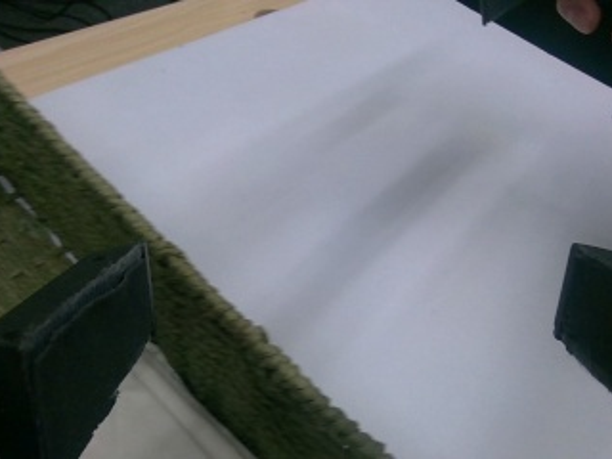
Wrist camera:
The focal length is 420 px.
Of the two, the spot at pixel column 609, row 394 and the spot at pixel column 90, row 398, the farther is the spot at pixel column 609, row 394.
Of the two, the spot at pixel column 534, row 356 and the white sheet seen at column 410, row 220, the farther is the white sheet seen at column 410, row 220.
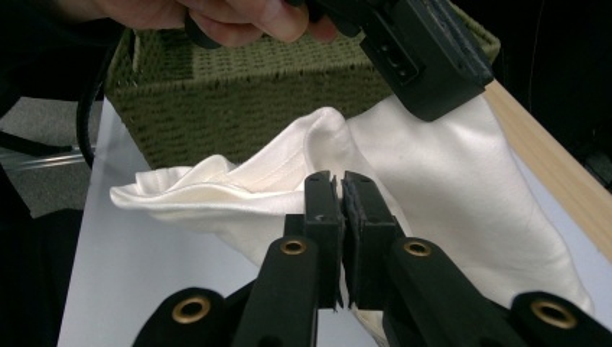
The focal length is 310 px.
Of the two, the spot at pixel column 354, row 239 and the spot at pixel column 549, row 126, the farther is the spot at pixel column 549, row 126.
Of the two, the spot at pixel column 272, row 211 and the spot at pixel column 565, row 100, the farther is the spot at pixel column 565, row 100.
